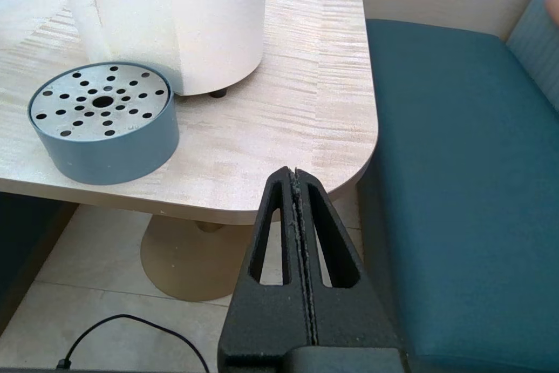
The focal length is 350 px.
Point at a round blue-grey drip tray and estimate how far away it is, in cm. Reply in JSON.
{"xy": [101, 108], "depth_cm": 30.3}
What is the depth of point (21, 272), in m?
0.981
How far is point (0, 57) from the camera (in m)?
0.442
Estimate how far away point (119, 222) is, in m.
1.200
